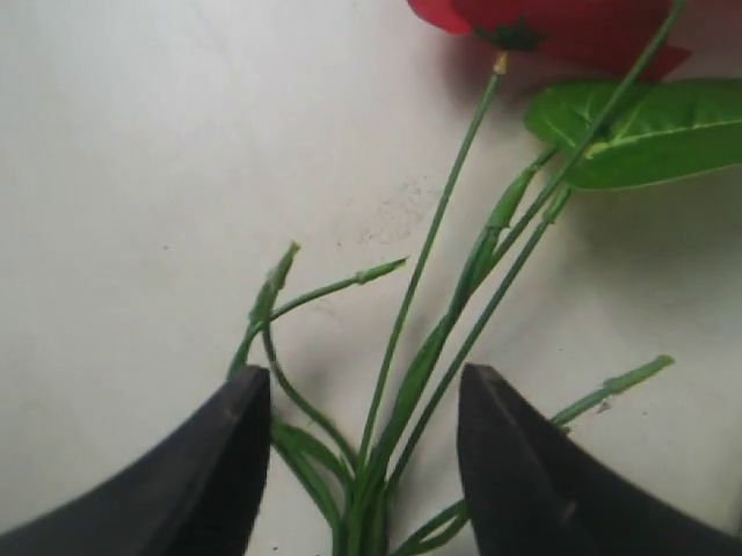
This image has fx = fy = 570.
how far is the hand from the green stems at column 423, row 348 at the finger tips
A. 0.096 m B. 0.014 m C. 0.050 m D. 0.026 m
A
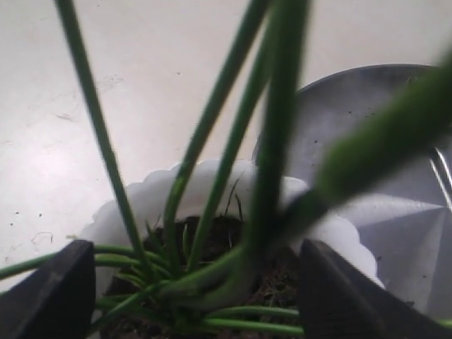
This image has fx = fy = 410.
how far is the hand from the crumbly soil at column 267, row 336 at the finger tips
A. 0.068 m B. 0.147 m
A
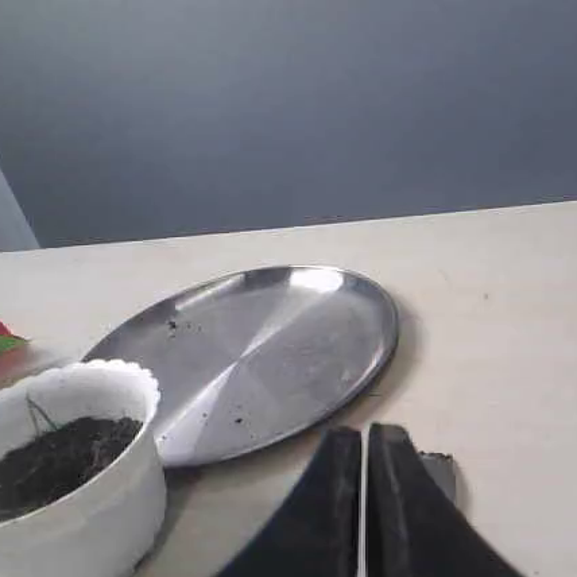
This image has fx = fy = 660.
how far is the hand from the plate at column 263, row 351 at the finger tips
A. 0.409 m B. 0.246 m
A
